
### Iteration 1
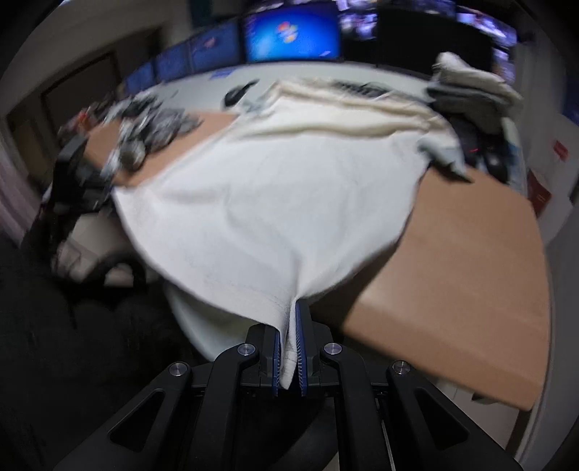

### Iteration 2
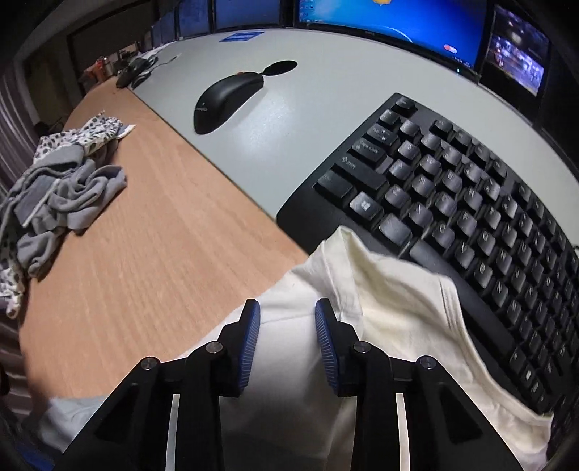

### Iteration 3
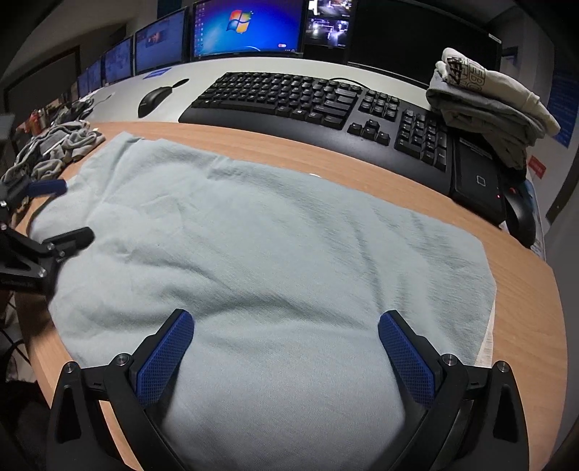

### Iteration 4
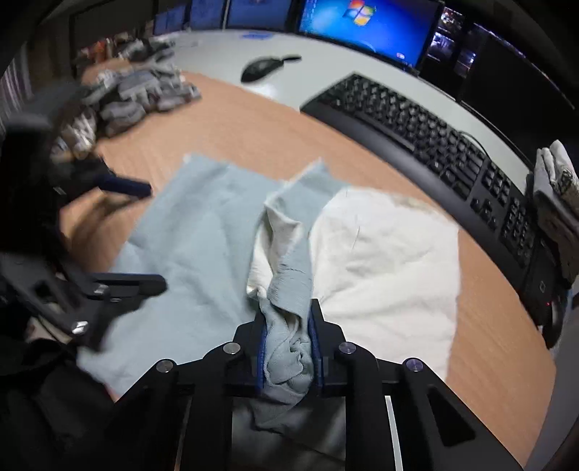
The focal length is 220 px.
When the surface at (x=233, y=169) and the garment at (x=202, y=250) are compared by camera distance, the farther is the surface at (x=233, y=169).
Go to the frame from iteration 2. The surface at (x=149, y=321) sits 14 cm from the camera.
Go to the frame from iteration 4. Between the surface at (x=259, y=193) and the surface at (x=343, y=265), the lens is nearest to the surface at (x=343, y=265).
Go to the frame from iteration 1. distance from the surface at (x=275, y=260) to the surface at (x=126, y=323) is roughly 21 cm
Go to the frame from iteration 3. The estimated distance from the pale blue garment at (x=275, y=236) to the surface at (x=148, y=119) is 47 cm.
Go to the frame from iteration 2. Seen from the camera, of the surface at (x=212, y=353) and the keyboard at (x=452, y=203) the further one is the keyboard at (x=452, y=203).
